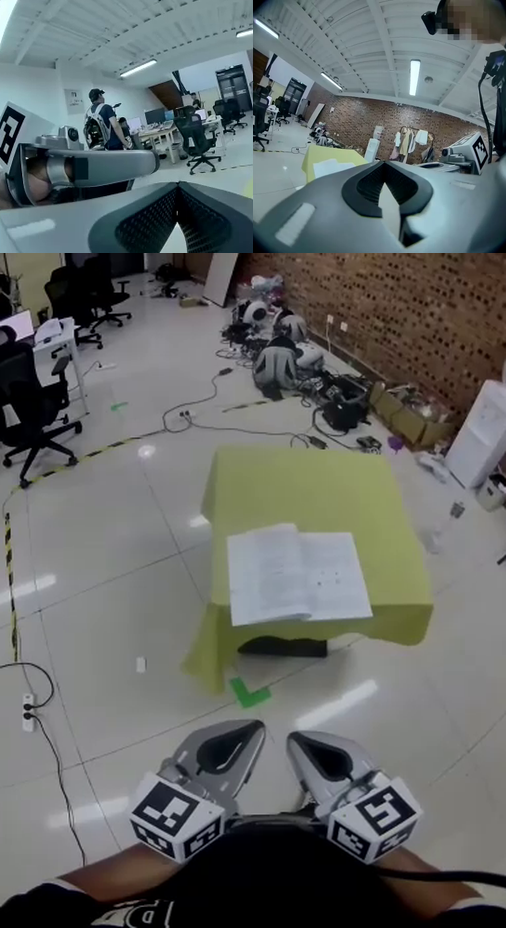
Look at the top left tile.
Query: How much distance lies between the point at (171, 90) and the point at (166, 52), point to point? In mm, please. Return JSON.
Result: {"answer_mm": 1412}
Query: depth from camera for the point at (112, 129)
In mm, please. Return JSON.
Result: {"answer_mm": 1996}
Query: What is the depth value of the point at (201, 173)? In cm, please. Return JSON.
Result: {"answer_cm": 206.2}
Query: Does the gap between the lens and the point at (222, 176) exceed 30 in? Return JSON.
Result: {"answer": true}
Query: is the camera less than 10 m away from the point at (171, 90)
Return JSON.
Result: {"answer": true}
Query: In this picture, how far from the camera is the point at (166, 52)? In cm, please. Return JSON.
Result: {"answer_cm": 373.3}
